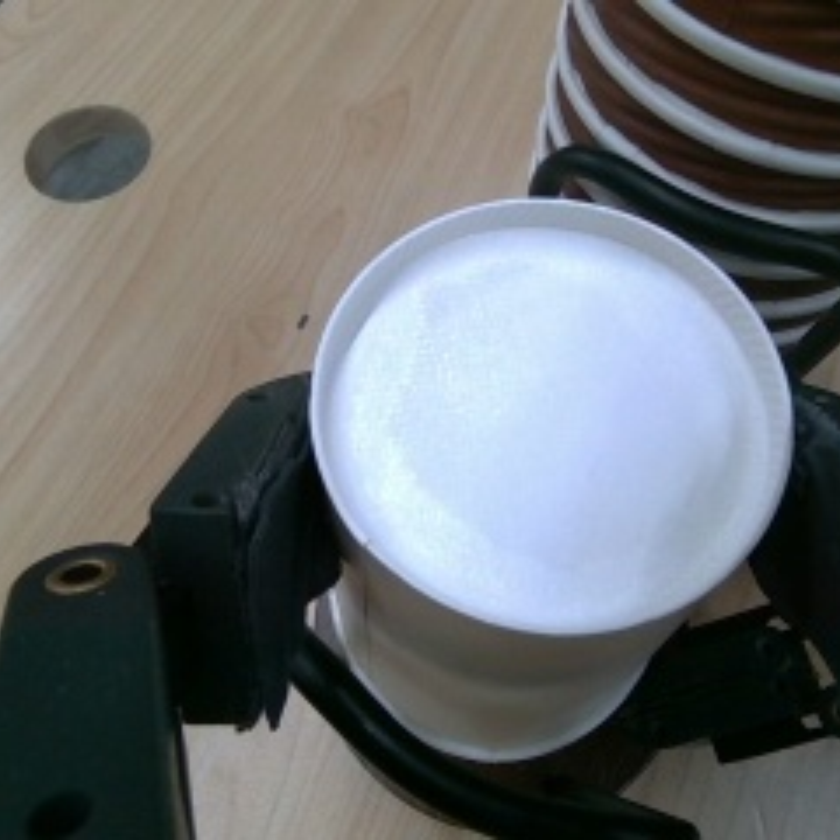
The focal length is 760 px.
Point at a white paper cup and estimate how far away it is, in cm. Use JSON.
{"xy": [547, 411], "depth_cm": 8.4}
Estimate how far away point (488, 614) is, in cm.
7.4
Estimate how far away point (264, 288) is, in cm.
27.6
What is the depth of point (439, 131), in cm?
30.8
